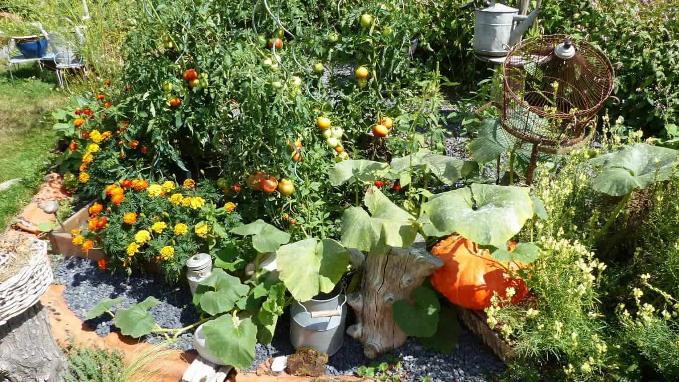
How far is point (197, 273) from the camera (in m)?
2.623
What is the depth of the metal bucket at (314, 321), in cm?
244.3
